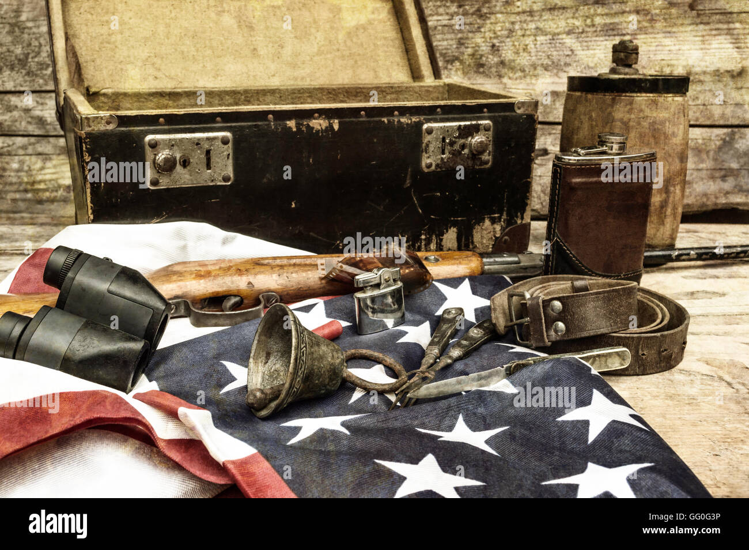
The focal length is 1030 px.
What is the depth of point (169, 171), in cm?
104.0
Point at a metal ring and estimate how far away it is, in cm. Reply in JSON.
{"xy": [377, 360], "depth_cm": 87.8}
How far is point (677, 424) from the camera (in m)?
0.818
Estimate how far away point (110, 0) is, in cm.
136.4
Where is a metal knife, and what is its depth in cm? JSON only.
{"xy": [510, 368], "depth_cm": 84.3}
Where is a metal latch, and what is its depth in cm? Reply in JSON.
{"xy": [189, 159], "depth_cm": 104.5}
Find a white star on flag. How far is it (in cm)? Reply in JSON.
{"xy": [427, 478], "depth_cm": 71.8}
